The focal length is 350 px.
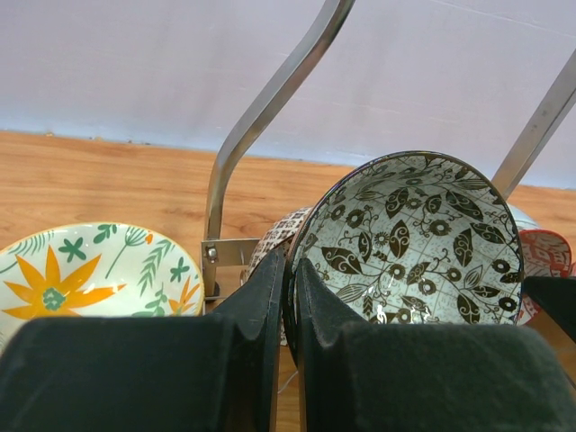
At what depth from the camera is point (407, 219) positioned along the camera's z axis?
0.184 metres

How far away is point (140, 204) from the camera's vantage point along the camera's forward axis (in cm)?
38.8

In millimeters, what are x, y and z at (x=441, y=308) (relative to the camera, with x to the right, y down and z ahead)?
(77, 46, 181)

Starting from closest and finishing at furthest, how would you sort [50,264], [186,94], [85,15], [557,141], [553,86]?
[50,264], [553,86], [85,15], [186,94], [557,141]

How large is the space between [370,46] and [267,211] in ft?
0.856

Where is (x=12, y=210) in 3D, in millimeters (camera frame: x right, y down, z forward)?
(-278, -9, 343)

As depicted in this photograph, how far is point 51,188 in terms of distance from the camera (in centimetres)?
37.7

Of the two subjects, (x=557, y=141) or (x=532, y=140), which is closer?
(x=532, y=140)

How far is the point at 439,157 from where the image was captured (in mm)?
152

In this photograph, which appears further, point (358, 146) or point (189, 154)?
point (358, 146)

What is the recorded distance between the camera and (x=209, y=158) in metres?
0.484

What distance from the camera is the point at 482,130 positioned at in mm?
584

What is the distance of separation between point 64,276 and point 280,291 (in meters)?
0.201

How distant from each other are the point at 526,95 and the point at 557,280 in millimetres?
423

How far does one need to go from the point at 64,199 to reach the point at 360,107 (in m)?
0.402

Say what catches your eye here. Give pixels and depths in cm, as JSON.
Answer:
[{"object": "leaf-patterned bowl", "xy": [405, 243], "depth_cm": 18.7}]

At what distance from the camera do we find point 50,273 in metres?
0.227

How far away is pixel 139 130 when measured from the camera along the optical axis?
0.492 meters
